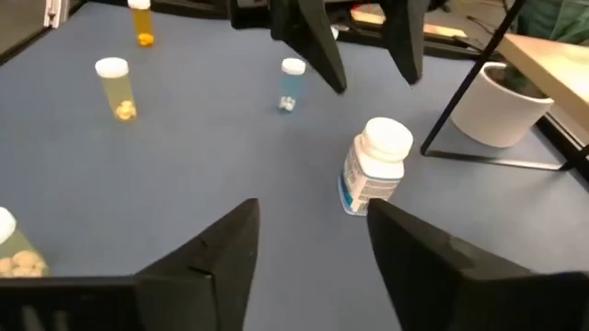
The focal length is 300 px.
> As a diptych made by cutting this image in two, which panel omits the pale yellow bottle at x=111, y=65, left or right?
right
> If the image were wrongly displayed as its mirror image, which way would one look from the pale yellow bottle at x=111, y=65 to find the white cap at x=293, y=64, right or left?
left
